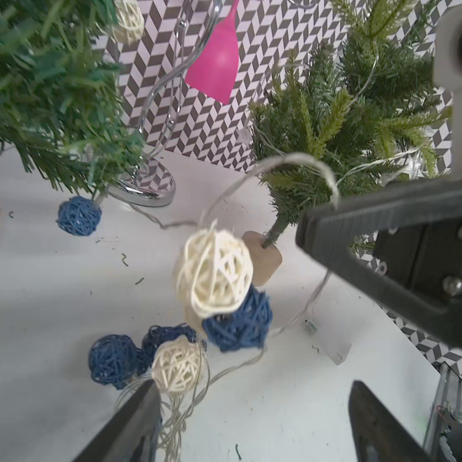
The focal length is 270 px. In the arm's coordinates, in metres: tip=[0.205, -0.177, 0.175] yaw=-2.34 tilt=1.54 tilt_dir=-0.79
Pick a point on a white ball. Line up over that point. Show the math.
White ball: at (214, 271)
Going straight down, the gripper lands: below the image
Gap right in the image ~ -0.020 m
Gap up in the image ~ 0.021 m
Image right, in the arm's axes = (cos(yaw), sin(yaw)) = (cos(-2.34), sin(-2.34)) = (-0.696, -0.718)
Image up, in the arm's axes = (-sin(yaw), cos(yaw)) = (0.718, -0.696)
Move = gap right * image right + gap up * image up = -0.020 * (-0.696, -0.718) + 0.021 * (0.718, -0.696) = (0.029, 0.000) m
Goal = tip + move = (0.205, -0.177) + (0.029, 0.000) = (0.234, -0.177) m
Distance to move = sqrt(0.029**2 + 0.000**2) = 0.029 m
Lined up before the move (within 0.02 m)? 0.029 >= 0.02, so no
